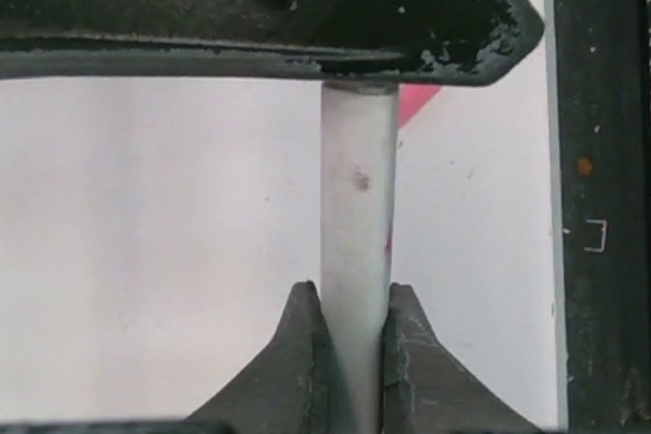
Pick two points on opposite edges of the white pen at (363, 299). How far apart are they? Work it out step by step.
Physical size: about 1.2 cm
Endpoints: (321, 299), (388, 299)
Apparent size = 388 - 321 = 67 px
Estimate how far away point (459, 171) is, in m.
0.30
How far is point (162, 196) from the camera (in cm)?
38.4
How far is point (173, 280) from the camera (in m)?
0.38
